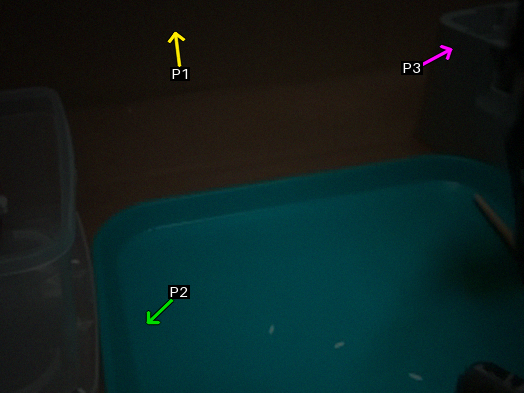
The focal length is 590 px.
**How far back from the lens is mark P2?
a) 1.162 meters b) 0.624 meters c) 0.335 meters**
c) 0.335 meters

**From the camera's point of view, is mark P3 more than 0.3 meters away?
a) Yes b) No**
a) Yes

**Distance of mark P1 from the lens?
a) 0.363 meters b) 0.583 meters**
b) 0.583 meters

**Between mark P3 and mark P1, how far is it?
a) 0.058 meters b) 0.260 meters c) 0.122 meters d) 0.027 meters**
b) 0.260 meters

